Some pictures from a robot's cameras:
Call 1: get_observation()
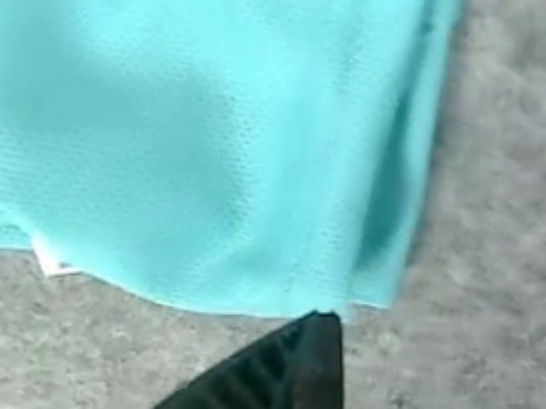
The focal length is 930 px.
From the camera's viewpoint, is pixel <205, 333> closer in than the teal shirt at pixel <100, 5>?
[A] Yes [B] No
[B]
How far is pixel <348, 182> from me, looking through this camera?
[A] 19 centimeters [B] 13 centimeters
[A]
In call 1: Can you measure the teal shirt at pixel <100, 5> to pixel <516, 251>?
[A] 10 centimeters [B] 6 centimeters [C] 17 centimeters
[A]
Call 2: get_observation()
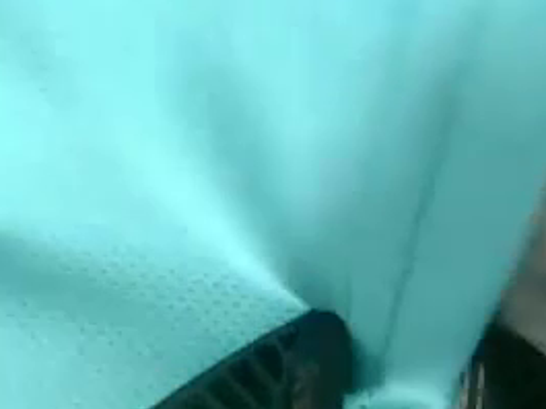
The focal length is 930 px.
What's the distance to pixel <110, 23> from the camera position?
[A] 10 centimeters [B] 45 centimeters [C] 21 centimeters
[A]
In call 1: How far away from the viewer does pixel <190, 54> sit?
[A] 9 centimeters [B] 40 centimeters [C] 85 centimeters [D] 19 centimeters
[D]
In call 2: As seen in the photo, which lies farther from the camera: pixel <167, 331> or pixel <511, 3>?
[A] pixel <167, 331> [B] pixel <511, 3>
[A]
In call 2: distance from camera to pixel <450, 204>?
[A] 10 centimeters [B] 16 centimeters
[A]
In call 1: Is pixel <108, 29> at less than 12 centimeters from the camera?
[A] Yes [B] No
[B]
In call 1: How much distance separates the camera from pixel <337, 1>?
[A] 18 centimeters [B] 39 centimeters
[A]
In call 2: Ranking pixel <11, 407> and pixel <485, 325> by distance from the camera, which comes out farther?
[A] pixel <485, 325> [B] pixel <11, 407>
[B]
